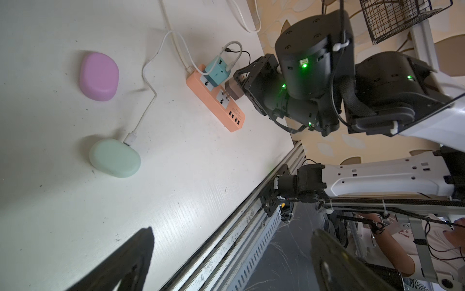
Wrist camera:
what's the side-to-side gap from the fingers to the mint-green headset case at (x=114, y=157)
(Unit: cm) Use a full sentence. The left-right offset of the mint-green headset case at (x=114, y=157) with respect to the end effector is 15.1 centimeters to the left.
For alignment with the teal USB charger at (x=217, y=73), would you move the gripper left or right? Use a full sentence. Relative to my fingers, the teal USB charger at (x=217, y=73) is on my left.
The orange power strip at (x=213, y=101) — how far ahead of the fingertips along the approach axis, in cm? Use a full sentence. In the gripper's forward direction, the gap from the tips to the orange power strip at (x=213, y=101) measures 29.7 centimeters.
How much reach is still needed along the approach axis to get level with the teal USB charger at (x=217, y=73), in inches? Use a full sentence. The teal USB charger at (x=217, y=73) lies ahead of the gripper tips, along the gripper axis, by 11.4 inches.
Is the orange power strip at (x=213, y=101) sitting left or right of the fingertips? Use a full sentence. Horizontally, the orange power strip at (x=213, y=101) is offset from the gripper to the left.
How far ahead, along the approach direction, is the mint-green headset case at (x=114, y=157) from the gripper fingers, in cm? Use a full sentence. The along-axis distance from the fingertips to the mint-green headset case at (x=114, y=157) works out to 11.8 centimeters.
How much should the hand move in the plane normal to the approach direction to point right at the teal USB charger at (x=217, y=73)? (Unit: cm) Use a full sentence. The gripper should go 2.8 centimeters to the left and 6.1 centimeters up.
